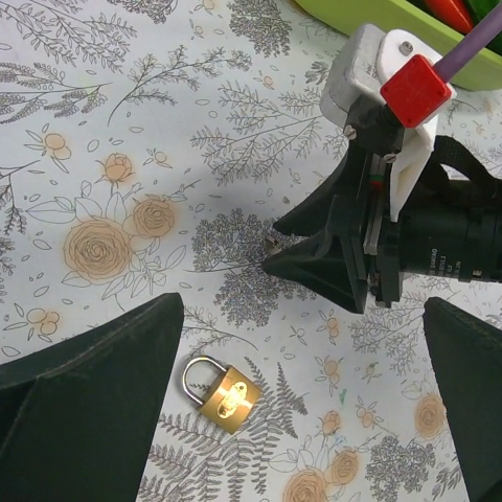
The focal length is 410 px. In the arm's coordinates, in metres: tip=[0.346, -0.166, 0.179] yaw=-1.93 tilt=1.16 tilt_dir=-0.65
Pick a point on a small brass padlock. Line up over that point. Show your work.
Small brass padlock: at (228, 402)
Where the gripper would land: (177, 317)
Gap right in the picture ≈ 0.035 m
Gap up in the picture ≈ -0.056 m
Picture right, in the arm's axes = (cos(yaw), sin(yaw)) = (cos(-1.93), sin(-1.93)) = (-0.352, -0.936)
Picture up, in the arm's axes = (-sin(yaw), cos(yaw)) = (0.936, -0.352)
Move = gap right × picture right + gap up × picture up = 0.035 × (-0.352, -0.936) + (-0.056) × (0.936, -0.352) = (-0.065, -0.013) m
Goal = tip + move = (0.346, -0.166) + (-0.065, -0.013) = (0.281, -0.179) m
Distance to move = √((-0.065)² + (-0.013)²) = 0.066 m
Lined up before moving (within 0.02 m)? 0.066 ≥ 0.02, so no
